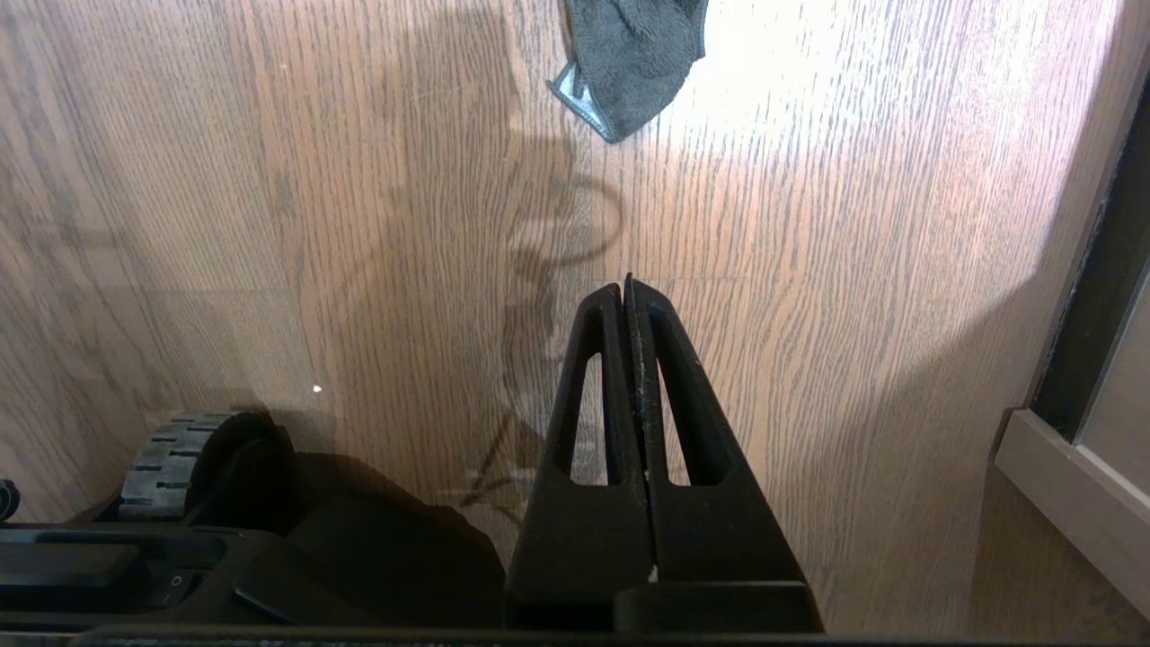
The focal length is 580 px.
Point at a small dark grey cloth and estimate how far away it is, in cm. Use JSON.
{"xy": [636, 34], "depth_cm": 35.0}
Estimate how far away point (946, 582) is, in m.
0.56
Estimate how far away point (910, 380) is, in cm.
48.2
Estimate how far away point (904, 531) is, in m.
0.54
